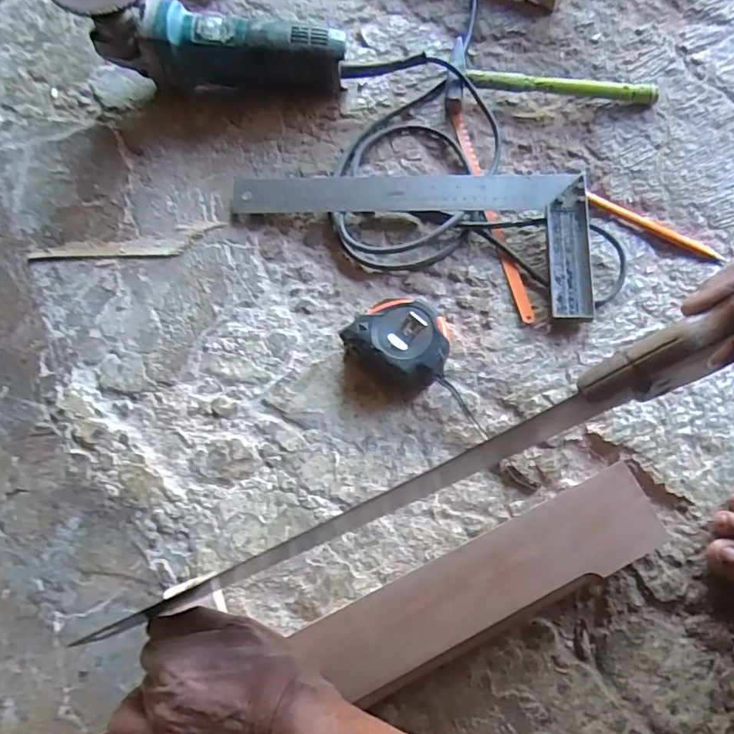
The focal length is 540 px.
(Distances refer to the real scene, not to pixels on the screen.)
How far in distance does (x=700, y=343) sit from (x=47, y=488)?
0.500 m

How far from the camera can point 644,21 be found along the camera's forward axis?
66.2 cm

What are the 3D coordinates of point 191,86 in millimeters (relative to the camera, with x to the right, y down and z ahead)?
(-180, -297, 636)

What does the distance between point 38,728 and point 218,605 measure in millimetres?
168

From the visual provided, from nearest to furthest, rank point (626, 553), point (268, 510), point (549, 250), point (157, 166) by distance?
point (626, 553), point (268, 510), point (549, 250), point (157, 166)

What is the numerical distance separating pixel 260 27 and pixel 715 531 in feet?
2.131

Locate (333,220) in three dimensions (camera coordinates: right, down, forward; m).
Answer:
(-0.027, -0.144, 0.564)

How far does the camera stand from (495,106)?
0.639m

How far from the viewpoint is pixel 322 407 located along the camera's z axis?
494 mm

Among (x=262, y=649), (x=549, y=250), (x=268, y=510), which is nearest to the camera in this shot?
(x=262, y=649)

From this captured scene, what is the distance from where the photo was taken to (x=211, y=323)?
0.539 m

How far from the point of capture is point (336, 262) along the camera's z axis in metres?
0.561

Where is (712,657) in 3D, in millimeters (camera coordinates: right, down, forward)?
(269, 227, 374)

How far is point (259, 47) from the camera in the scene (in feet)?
1.974

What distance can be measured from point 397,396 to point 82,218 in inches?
14.39

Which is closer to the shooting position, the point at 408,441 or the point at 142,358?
the point at 408,441

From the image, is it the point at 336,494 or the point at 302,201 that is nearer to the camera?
the point at 336,494

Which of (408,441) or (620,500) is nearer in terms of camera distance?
(620,500)

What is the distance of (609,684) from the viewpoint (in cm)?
37.8

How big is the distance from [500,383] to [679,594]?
22.9cm

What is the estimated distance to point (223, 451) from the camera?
1.587 feet

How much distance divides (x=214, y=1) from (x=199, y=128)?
0.208 meters

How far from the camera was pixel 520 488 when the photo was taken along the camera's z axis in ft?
1.478
